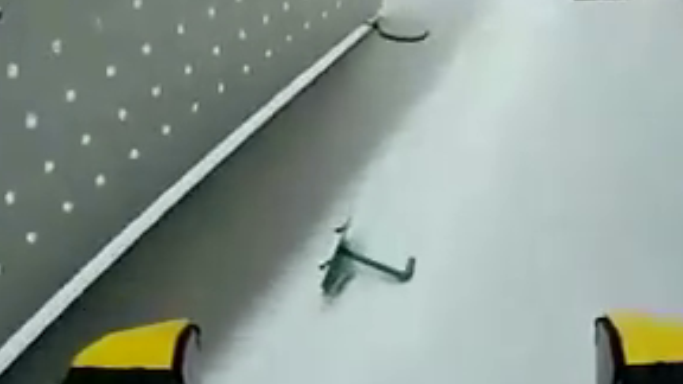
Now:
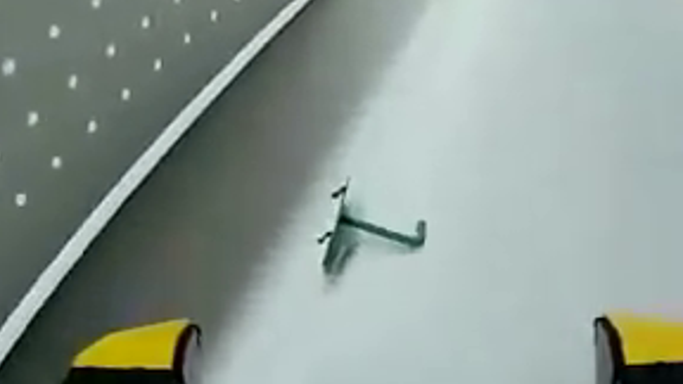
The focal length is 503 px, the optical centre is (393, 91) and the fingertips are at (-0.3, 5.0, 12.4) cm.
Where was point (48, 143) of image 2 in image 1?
[61, 189]
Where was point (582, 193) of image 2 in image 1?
[568, 237]
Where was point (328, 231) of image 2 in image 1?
[328, 259]
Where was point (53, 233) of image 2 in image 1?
[58, 270]
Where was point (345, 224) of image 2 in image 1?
[344, 255]
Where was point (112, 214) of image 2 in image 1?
[113, 261]
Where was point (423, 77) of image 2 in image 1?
[436, 132]
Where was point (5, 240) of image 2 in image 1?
[15, 271]
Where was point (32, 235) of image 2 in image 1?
[38, 271]
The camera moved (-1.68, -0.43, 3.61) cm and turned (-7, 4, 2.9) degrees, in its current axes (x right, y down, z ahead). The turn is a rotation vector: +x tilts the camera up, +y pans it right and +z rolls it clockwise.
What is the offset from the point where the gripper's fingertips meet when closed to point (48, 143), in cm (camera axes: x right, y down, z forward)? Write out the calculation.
Match in image 1: (61, 189)
Lens distortion: too large to triangulate
Depth ≈ 17.7 cm
Right of the camera ≈ -14.7 cm
Down from the camera ≈ 2.2 cm
Offset = (right, down, depth) - fingertips = (-14.7, 2.2, 17.7) - (-0.3, 5.0, 12.4) = (-14.4, -2.8, 5.3) cm
Between the fingers? no
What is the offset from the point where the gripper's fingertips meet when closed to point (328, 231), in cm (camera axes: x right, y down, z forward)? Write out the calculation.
Match in image 1: (328, 259)
Lens distortion: too large to triangulate
Depth ≈ 20.8 cm
Right of the camera ≈ -2.8 cm
Down from the camera ≈ 6.0 cm
Offset = (right, down, depth) - fingertips = (-2.8, 6.0, 20.8) - (-0.3, 5.0, 12.4) = (-2.5, 1.0, 8.4) cm
Between the fingers? no
